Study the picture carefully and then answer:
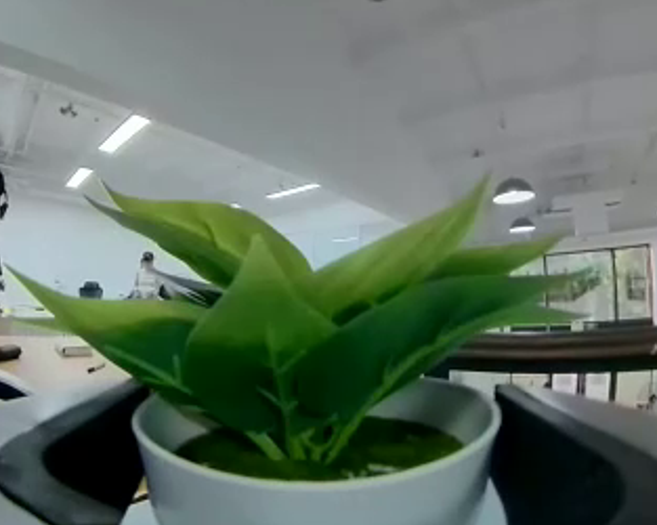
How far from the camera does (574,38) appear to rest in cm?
232.9

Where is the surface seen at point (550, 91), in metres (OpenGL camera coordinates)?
(2.790, 2.063, -3.131)

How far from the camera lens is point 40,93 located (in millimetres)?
2822

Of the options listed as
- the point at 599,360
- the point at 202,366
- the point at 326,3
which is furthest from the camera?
the point at 326,3

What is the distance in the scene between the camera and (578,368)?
50.7 cm

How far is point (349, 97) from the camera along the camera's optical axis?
123.18 inches

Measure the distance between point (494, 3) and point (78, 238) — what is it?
711.6 centimetres

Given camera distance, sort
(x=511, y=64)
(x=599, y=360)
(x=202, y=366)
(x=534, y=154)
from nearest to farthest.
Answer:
1. (x=202, y=366)
2. (x=599, y=360)
3. (x=511, y=64)
4. (x=534, y=154)

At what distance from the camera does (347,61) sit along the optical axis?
119.25 inches

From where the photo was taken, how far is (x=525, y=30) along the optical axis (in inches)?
94.09

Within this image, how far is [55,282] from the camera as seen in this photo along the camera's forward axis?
4.666 metres

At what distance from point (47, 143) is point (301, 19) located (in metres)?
4.698

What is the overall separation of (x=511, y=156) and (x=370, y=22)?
3.356 m

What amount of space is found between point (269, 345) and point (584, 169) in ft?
21.897

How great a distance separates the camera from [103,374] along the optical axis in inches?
42.84

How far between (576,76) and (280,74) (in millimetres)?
3449

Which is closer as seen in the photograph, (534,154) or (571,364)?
(571,364)

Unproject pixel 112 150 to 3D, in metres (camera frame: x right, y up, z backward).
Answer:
(-2.731, 1.376, -3.349)

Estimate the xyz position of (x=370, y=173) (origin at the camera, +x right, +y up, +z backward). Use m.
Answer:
(0.501, 1.048, -3.612)

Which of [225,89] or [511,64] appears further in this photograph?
[511,64]

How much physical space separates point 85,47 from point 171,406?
198.6cm

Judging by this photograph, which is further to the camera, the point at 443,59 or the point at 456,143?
the point at 456,143

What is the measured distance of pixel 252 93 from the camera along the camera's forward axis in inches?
84.59
